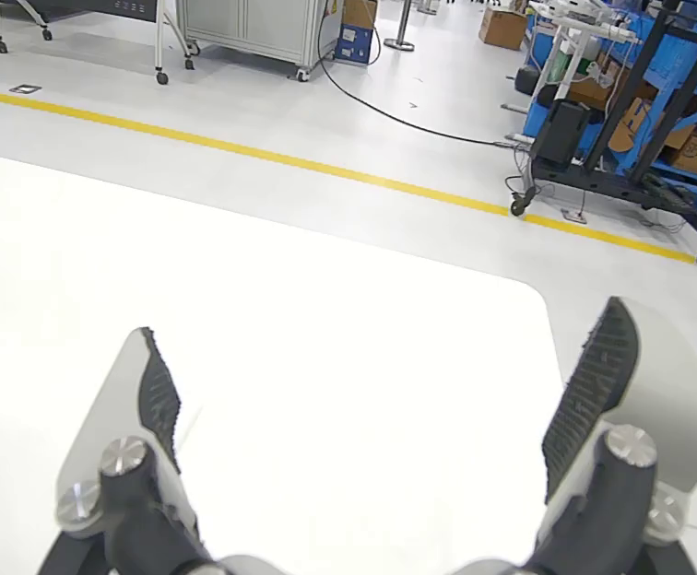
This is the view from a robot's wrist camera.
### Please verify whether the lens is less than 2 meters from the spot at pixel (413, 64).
no

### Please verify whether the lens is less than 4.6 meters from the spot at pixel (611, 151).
yes

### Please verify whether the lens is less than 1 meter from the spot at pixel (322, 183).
no

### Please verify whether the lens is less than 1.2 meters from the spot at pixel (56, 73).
no

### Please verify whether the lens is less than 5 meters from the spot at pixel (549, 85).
yes

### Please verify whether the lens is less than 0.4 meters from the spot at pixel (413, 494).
yes

